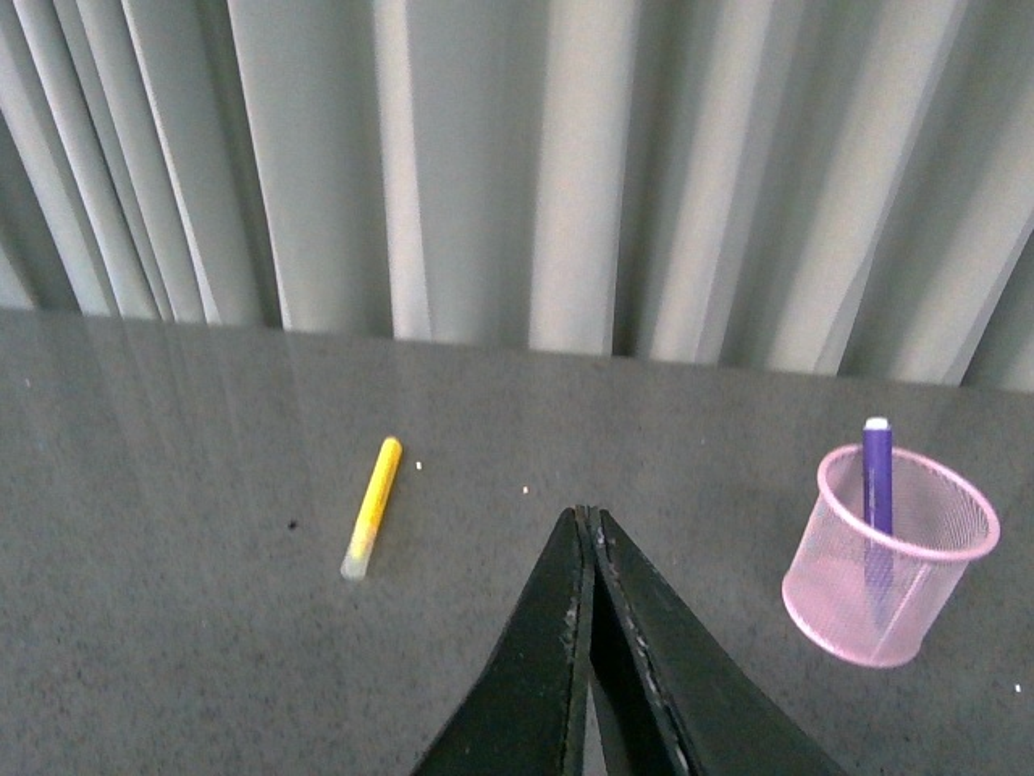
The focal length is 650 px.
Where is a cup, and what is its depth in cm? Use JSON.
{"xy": [889, 558], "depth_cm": 32.1}
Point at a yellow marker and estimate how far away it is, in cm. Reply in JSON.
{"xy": [374, 506], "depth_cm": 44.4}
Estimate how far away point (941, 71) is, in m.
0.496
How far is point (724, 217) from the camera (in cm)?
57.1
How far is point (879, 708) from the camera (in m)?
0.343
